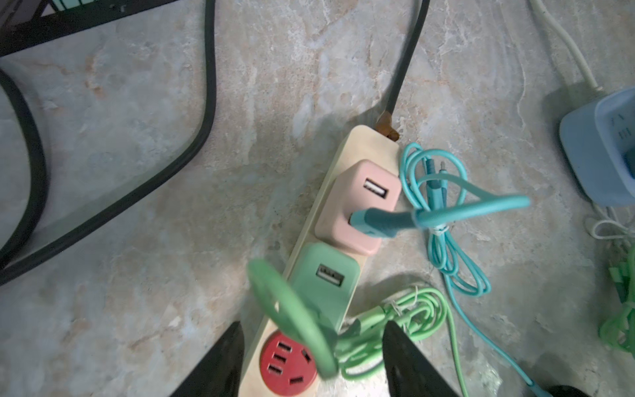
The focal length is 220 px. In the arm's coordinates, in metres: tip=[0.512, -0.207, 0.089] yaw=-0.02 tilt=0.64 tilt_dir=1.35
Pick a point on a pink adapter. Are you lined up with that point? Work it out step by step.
Pink adapter: pixel (357, 206)
Going straight down, the gripper lands at: (299, 290)
Gap right in the image ≈ 0.027 m
Gap up in the image ≈ 0.052 m
Image right, in the arm's axes = (cos(yaw), sin(yaw)) = (cos(-0.02), sin(-0.02)) = (1.000, -0.020)
Image up, in the arm's axes = (-sin(yaw), cos(yaw)) = (0.020, 1.000)
Move = gap right × image right + gap up × image up = 0.027 × (1.000, -0.020) + 0.052 × (0.020, 1.000) = (0.028, 0.051) m
Goal = tip + move = (0.512, -0.207) + (0.028, 0.051) = (0.540, -0.156) m
Length of the move = √(0.028² + 0.051²) = 0.058 m
Lined up (within 0.02 m)? 0.058 ≥ 0.02, so no
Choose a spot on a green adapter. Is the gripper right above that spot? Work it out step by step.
Green adapter: pixel (326, 281)
Going straight down, the gripper lands at: (299, 290)
Gap right in the image ≈ 0.012 m
Gap up in the image ≈ 0.013 m
Image right, in the arm's axes = (cos(yaw), sin(yaw)) = (cos(-0.02), sin(-0.02)) = (1.000, -0.020)
Image up, in the arm's axes = (-sin(yaw), cos(yaw)) = (0.020, 1.000)
Move = gap right × image right + gap up × image up = 0.012 × (1.000, -0.020) + 0.013 × (0.020, 1.000) = (0.012, 0.013) m
Goal = tip + move = (0.512, -0.207) + (0.012, 0.013) = (0.524, -0.194) m
Length of the move = √(0.012² + 0.013²) = 0.018 m
Lined up (within 0.02 m)? 0.018 < 0.02, so yes
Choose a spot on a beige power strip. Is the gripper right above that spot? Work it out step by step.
Beige power strip: pixel (364, 144)
Going straight down, the gripper lands at: (299, 290)
Gap right in the image ≈ 0.047 m
Gap up in the image ≈ 0.101 m
Image right, in the arm's axes = (cos(yaw), sin(yaw)) = (cos(-0.02), sin(-0.02)) = (1.000, -0.020)
Image up, in the arm's axes = (-sin(yaw), cos(yaw)) = (0.020, 1.000)
Move = gap right × image right + gap up × image up = 0.047 × (1.000, -0.020) + 0.101 × (0.020, 1.000) = (0.049, 0.100) m
Goal = tip + move = (0.512, -0.207) + (0.049, 0.100) = (0.561, -0.107) m
Length of the move = √(0.049² + 0.100²) = 0.111 m
Lined up (within 0.02 m)? 0.111 ≥ 0.02, so no
